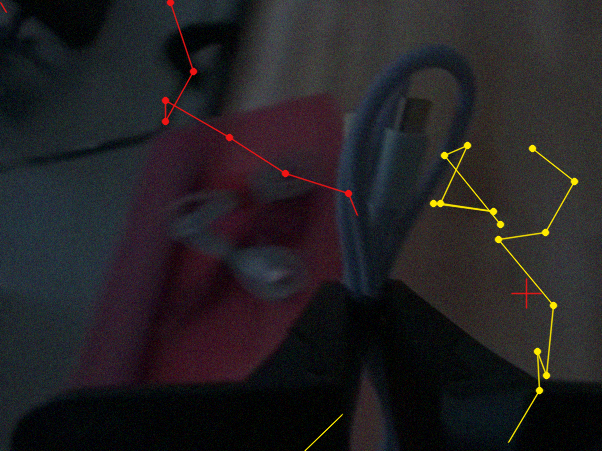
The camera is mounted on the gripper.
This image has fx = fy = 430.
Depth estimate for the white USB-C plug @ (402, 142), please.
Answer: 0.093 m
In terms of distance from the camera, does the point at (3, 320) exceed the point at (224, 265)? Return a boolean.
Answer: true
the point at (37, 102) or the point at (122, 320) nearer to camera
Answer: the point at (122, 320)
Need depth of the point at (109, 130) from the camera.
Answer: 2.384 m
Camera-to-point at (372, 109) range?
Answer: 0.088 m
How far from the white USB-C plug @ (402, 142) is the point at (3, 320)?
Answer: 2.549 m
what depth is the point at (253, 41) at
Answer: 0.482 m
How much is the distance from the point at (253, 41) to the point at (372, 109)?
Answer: 0.440 m
